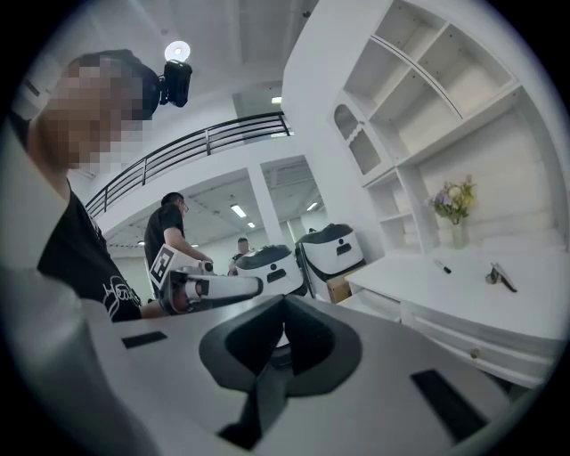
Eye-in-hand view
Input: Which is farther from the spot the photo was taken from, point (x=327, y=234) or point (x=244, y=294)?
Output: point (x=327, y=234)
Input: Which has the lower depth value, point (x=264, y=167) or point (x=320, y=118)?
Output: point (x=320, y=118)
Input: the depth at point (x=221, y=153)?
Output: 1.89 m
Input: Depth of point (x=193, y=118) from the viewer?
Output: 2.23 m
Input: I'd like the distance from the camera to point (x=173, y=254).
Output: 0.17 m
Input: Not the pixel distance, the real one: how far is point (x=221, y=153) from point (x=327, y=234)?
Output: 2.04 m
